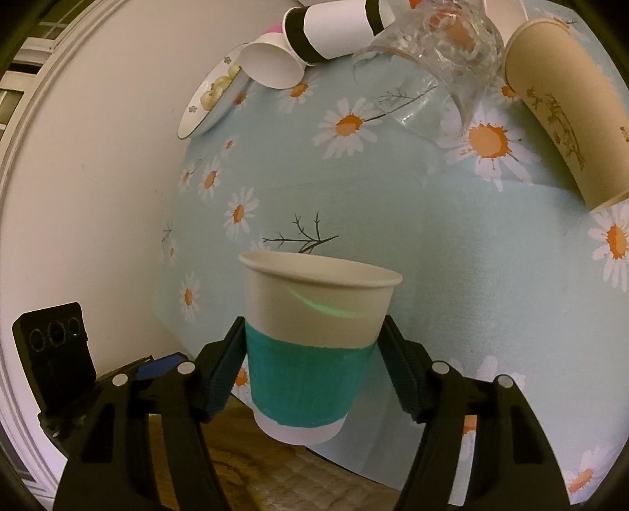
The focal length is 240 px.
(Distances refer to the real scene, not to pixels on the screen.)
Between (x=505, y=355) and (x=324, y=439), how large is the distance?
0.103 metres

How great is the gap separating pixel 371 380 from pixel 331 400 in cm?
4.7

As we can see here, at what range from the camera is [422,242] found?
0.124 meters

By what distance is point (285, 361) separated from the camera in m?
0.085

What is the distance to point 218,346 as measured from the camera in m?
0.090

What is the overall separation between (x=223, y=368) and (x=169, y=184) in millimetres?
702

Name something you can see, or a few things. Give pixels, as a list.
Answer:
- teal band (310, 346)

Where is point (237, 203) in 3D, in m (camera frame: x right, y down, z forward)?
(-0.076, -0.060, 0.236)

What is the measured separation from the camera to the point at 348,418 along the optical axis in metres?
0.130

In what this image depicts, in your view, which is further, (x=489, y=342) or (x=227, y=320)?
(x=227, y=320)

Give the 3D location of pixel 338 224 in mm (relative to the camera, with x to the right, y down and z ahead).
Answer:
(18, -25, 159)

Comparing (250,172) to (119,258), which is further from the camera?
(119,258)

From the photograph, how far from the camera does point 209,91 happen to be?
0.299m

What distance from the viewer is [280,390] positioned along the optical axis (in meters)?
0.089

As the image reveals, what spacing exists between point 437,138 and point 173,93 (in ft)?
2.581

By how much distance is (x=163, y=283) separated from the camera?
348 millimetres

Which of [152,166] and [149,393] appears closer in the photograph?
[149,393]

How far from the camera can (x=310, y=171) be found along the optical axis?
0.596 ft
